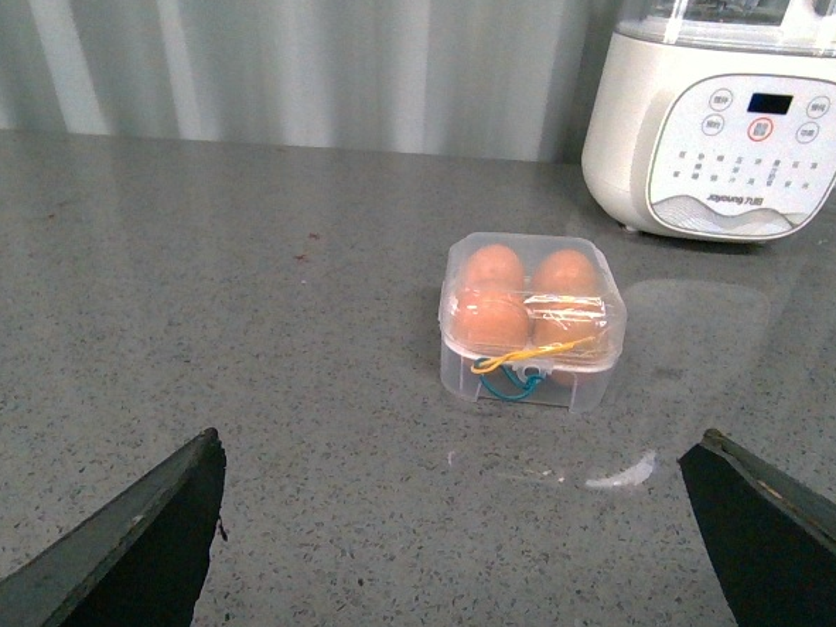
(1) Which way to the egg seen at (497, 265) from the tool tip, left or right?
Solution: Right for the egg seen at (497, 265).
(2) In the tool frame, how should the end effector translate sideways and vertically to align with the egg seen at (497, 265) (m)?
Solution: Aligning the claw with the egg seen at (497, 265) in gripper coordinates takes 0.049 m right and 0.069 m down.
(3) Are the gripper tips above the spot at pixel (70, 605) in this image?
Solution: Yes.
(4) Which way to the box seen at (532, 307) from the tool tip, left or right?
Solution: Right for the box seen at (532, 307).
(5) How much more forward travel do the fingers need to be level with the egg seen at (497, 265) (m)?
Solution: 0.242 m forward.
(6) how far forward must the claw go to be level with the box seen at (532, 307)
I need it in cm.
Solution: Approx. 19.1 cm.
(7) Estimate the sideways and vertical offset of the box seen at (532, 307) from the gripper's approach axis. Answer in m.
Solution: It's 0.060 m right and 0.071 m down in the gripper's frame.
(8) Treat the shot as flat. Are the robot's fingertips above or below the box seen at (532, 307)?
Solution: In the shot, the robot's fingertips are below the box seen at (532, 307).
